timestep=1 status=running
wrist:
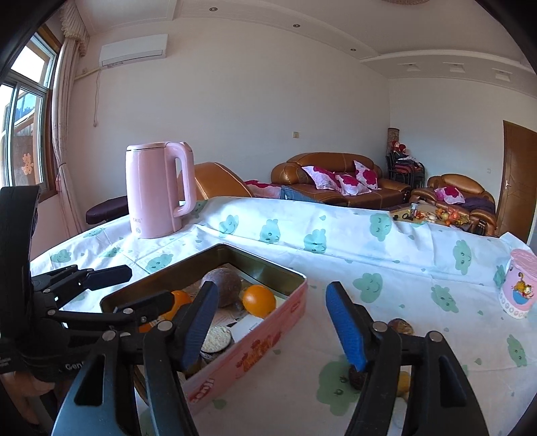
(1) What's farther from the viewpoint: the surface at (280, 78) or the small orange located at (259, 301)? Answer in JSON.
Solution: {"value": "surface at (280, 78)"}
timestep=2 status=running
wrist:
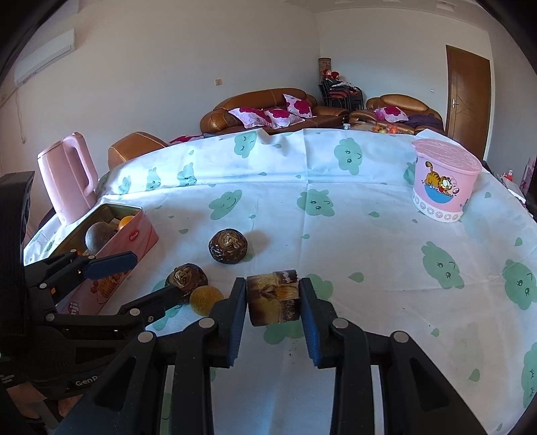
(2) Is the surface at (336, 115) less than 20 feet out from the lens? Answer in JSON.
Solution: {"value": true}
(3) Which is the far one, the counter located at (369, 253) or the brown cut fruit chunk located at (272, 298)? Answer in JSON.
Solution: {"value": "counter"}
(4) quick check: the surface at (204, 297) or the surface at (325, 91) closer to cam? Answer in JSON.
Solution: {"value": "surface at (204, 297)"}
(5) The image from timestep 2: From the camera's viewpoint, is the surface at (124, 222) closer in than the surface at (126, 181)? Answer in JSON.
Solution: {"value": true}
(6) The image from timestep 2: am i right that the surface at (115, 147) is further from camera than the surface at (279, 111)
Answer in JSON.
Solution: {"value": false}
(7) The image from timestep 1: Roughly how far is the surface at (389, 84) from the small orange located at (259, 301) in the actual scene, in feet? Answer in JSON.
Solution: {"value_ft": 16.7}
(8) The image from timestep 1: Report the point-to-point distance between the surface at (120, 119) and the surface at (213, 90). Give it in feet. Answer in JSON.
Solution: {"value_ft": 3.6}
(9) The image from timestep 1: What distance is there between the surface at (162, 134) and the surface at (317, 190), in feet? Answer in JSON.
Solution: {"value_ft": 5.8}
